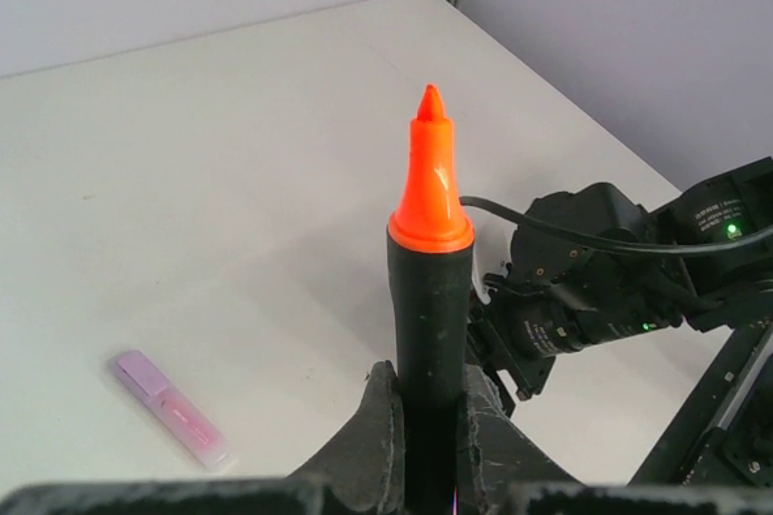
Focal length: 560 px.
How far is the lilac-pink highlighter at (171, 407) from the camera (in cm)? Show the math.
True size ≈ 11.7 cm
Endpoints: (120, 355), (225, 463)
Size in the image = √((225 − 120)² + (463 − 355)²) = 151 px
Depth = focal length × true size ÷ size in the image = 560 × 11.7 ÷ 151 = 43.4 cm
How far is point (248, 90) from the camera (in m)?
0.656
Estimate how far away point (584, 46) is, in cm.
86.0
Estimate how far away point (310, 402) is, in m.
0.467
